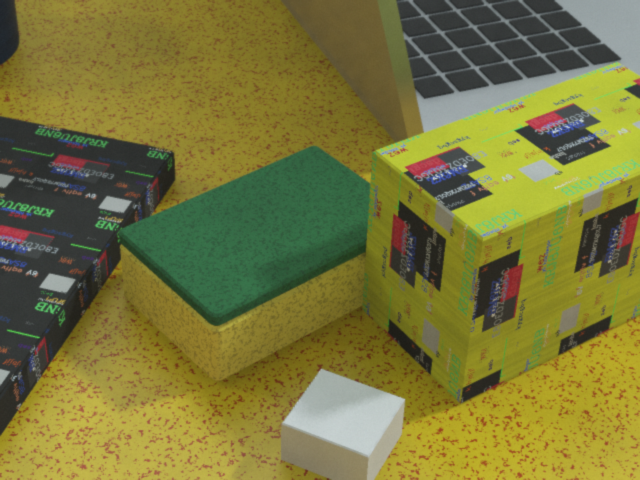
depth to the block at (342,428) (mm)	437
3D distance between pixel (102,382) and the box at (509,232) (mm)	161
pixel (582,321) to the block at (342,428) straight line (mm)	113
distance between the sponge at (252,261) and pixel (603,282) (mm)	132
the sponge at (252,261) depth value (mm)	482
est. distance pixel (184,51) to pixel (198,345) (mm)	240
